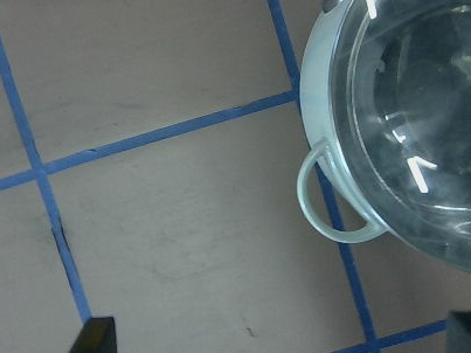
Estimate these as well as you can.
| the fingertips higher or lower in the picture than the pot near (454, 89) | lower |
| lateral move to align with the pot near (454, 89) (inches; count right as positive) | +6 |
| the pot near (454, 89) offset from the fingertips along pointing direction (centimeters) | 27 |
